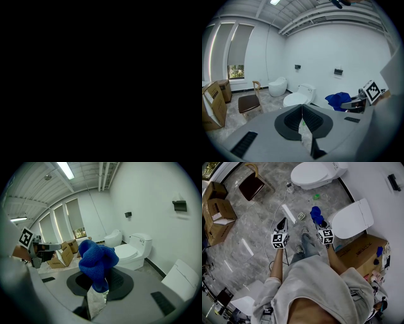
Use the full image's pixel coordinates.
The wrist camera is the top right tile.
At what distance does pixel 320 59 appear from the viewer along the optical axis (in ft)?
3.474

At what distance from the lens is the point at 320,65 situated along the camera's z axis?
1.065m

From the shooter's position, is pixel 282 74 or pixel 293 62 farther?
pixel 282 74

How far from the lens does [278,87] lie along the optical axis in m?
1.340

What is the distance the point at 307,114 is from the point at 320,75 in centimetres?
111.4

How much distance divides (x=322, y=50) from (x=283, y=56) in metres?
1.625

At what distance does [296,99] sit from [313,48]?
1.296 m

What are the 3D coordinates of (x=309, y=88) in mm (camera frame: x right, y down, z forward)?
(146, 153, 987)

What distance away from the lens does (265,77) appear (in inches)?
62.92

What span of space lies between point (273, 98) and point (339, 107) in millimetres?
1583

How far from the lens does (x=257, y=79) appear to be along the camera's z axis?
1.387m

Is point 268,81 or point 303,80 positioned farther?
point 268,81

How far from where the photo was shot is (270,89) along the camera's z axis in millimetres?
1238

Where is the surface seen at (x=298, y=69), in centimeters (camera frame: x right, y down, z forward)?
(-10.8, -37.8, 146.9)

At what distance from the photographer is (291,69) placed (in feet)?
5.473

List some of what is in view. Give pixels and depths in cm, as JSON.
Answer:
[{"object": "cloth", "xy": [338, 100], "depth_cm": 17.2}]

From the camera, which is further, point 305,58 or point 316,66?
point 305,58

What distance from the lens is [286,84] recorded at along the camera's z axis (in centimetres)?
164.8
